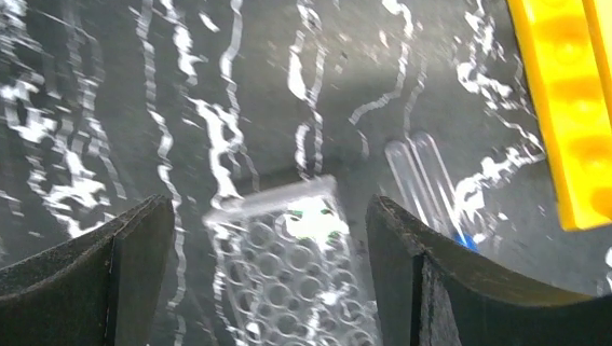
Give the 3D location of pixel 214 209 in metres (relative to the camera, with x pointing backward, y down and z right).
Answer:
(-0.304, 0.024, -0.060)

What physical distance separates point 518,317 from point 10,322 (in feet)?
0.21

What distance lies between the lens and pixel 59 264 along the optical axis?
3.44 inches

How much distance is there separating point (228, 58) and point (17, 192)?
0.18 m

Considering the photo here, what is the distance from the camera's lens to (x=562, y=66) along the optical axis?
25.1 centimetres

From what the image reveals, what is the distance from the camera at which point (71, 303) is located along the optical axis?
0.08 meters

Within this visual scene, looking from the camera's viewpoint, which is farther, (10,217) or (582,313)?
(10,217)

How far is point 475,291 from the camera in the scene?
0.07 meters

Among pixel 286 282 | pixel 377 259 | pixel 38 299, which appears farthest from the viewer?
pixel 286 282

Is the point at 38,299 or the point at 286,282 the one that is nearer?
the point at 38,299

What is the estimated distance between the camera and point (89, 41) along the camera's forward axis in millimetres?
290

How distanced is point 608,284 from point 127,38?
32.9cm

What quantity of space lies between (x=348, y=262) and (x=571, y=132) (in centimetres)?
14.8

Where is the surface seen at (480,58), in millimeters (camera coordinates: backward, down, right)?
(-268, -66, 100)

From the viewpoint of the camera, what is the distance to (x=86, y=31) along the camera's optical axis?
28.9 centimetres

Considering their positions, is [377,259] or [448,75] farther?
[448,75]

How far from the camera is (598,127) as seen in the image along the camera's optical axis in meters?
0.26

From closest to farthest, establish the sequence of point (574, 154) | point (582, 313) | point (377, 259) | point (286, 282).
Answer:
point (582, 313)
point (377, 259)
point (574, 154)
point (286, 282)

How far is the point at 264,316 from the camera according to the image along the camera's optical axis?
1.029 feet

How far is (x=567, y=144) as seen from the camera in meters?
0.26

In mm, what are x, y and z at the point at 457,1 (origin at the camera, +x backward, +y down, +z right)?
(-263, -97, 85)

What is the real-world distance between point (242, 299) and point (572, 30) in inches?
9.92

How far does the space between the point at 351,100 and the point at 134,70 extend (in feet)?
0.45
